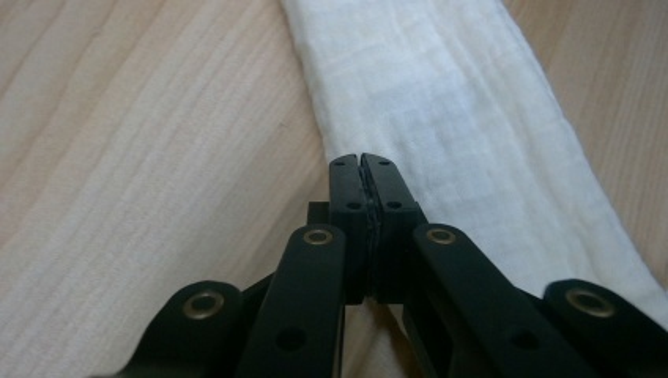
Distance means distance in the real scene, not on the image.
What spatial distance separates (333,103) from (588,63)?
0.109 m

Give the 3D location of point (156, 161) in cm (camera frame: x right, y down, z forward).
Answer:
(-5.7, -0.9, 11.0)

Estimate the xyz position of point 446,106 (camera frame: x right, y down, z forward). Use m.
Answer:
(0.037, -0.028, 0.114)

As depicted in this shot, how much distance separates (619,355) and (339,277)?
44 mm

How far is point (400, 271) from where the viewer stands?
8.2 cm

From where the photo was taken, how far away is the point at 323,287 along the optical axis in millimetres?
61

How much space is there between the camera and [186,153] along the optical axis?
11.2 centimetres

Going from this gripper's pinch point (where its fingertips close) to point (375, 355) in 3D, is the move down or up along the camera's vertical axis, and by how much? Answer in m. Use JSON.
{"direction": "down", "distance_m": 0.047}

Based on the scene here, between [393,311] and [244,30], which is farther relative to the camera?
[244,30]

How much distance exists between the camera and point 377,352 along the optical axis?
0.332ft

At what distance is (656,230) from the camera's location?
0.122 metres

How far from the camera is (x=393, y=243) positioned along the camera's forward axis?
3.18 inches

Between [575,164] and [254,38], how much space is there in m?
0.120

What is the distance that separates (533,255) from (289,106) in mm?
91

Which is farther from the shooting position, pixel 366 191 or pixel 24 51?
pixel 24 51

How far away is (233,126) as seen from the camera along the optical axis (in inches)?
4.56

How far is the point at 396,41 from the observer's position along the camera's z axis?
0.120 m

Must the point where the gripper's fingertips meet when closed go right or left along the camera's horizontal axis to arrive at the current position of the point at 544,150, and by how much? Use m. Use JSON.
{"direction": "right", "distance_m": 0.059}

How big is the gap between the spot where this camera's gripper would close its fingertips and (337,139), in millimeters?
20

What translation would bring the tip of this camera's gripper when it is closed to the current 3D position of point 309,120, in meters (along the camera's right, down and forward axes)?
(-0.018, -0.026, 0.008)

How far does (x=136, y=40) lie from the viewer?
0.121 meters

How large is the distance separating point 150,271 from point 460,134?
0.346 ft

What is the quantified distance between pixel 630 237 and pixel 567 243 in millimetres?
30

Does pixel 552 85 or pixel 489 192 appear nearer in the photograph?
pixel 489 192

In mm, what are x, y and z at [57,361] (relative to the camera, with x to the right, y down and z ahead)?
(-75, 47, 92)
